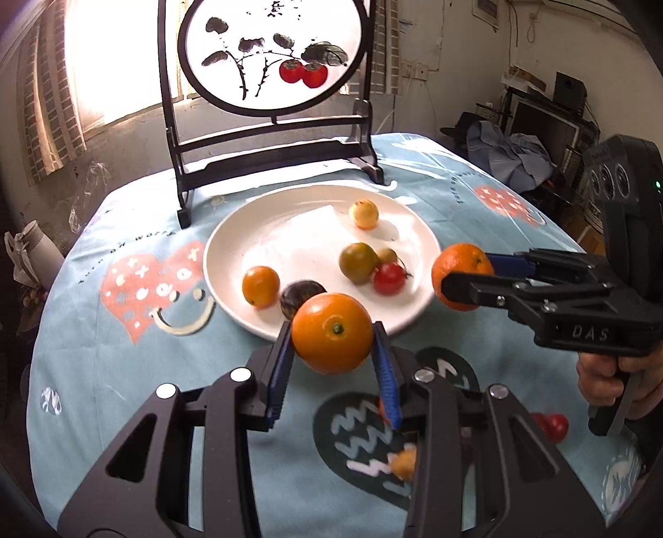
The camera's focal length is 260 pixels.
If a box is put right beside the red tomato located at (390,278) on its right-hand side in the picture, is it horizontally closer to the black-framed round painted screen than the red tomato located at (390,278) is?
no
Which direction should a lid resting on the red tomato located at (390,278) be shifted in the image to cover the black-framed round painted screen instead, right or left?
left
